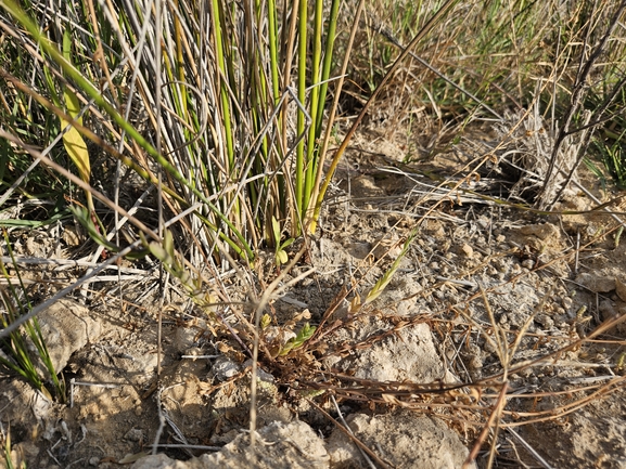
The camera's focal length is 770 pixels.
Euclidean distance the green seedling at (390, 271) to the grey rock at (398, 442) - 11.9 cm.
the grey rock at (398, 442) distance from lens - 52.2 cm.
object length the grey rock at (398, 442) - 9.4 cm.
